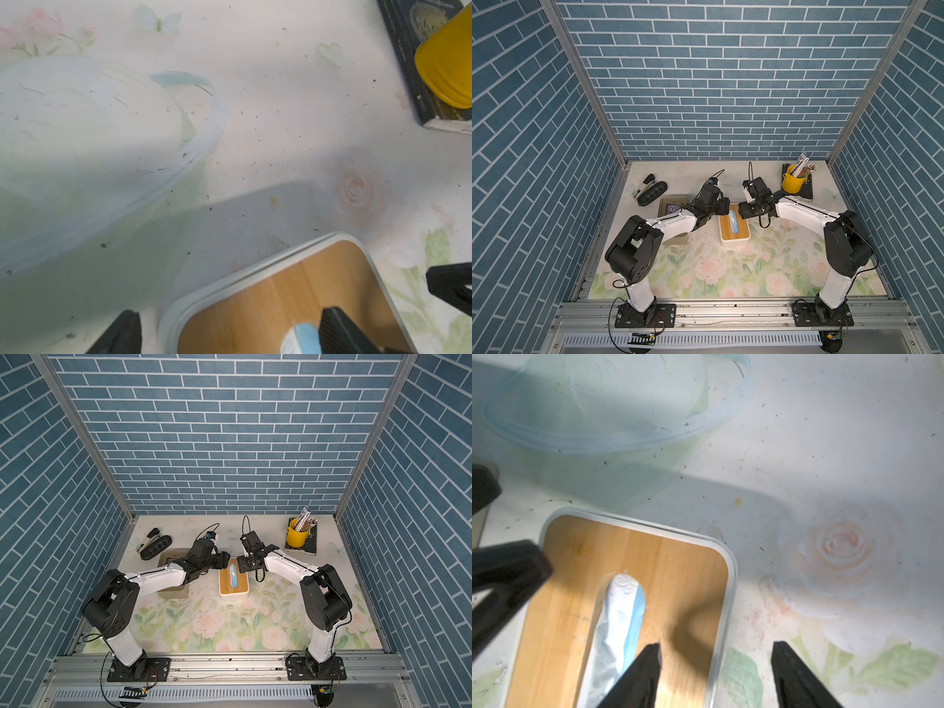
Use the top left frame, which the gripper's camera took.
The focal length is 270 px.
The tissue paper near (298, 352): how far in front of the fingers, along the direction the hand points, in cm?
about 1.4cm
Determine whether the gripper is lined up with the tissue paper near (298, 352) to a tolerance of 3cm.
nope
